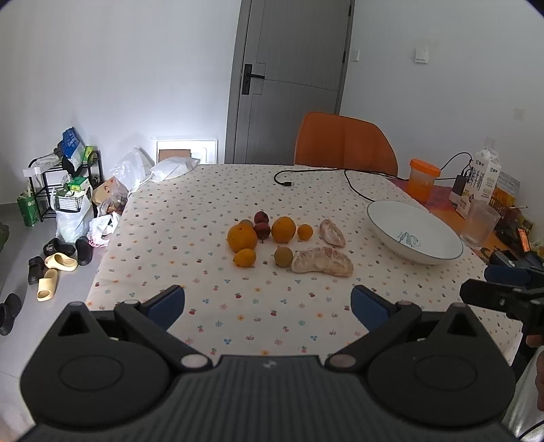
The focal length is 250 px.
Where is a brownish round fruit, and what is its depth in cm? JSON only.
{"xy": [283, 256], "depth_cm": 33.1}
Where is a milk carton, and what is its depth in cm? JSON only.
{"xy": [482, 182], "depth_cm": 52.0}
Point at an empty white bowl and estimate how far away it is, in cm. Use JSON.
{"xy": [413, 236], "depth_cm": 44.3}
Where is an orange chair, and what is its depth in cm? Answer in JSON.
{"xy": [344, 145], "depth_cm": 98.0}
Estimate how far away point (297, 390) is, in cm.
4.8
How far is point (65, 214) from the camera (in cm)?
126.9
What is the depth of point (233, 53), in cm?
146.4
